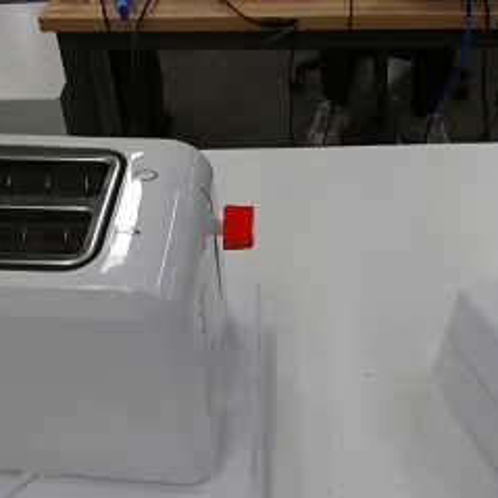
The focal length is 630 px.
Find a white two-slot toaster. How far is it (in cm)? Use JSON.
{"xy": [44, 309], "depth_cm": 32.2}
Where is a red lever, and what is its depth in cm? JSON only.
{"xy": [238, 215], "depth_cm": 40.6}
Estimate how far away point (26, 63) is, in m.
1.614
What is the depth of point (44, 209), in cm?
36.5
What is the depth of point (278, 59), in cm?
253.3
